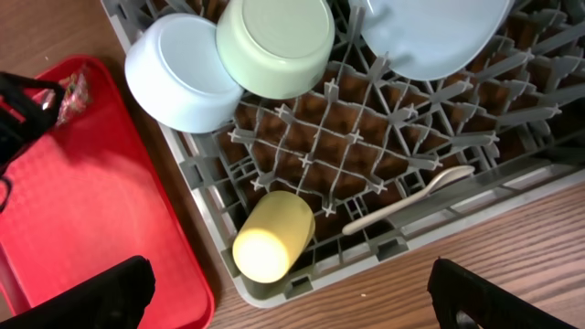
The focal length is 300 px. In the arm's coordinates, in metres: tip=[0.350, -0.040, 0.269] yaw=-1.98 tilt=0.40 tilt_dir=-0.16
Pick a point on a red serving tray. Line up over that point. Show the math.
Red serving tray: at (88, 216)
Spot straight below the gripper: (313, 184)
Gap right in the image ~ -0.317 m
Gap up in the image ~ -0.053 m
Image right, in the arm's axes = (cos(yaw), sin(yaw)) = (cos(-1.98), sin(-1.98)) = (-0.398, -0.917)
Image up, in the arm's axes = (-sin(yaw), cos(yaw)) = (0.917, -0.398)
Move = gap right * image right + gap up * image up = -0.317 * (-0.398, -0.917) + (-0.053) * (0.917, -0.398) = (0.078, 0.312) m
Goal = tip + move = (0.350, -0.040) + (0.078, 0.312) = (0.428, 0.272) m
Distance to move = sqrt(0.078**2 + 0.312**2) = 0.322 m
Lined up before the move (within 0.02 m)? 0.322 >= 0.02, so no
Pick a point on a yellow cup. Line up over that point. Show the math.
Yellow cup: at (275, 234)
Spot straight below the gripper: (313, 184)
Gap right in the image ~ -0.031 m
Gap up in the image ~ -0.035 m
Image right, in the arm's axes = (cos(yaw), sin(yaw)) = (cos(-1.98), sin(-1.98)) = (-0.398, -0.917)
Image up, in the arm's axes = (-sin(yaw), cos(yaw)) = (0.917, -0.398)
Move = gap right * image right + gap up * image up = -0.031 * (-0.398, -0.917) + (-0.035) * (0.917, -0.398) = (-0.020, 0.042) m
Goal = tip + move = (0.350, -0.040) + (-0.020, 0.042) = (0.330, 0.002) m
Distance to move = sqrt((-0.020)**2 + 0.042**2) = 0.047 m
Lined up before the move (within 0.02 m)? 0.047 >= 0.02, so no
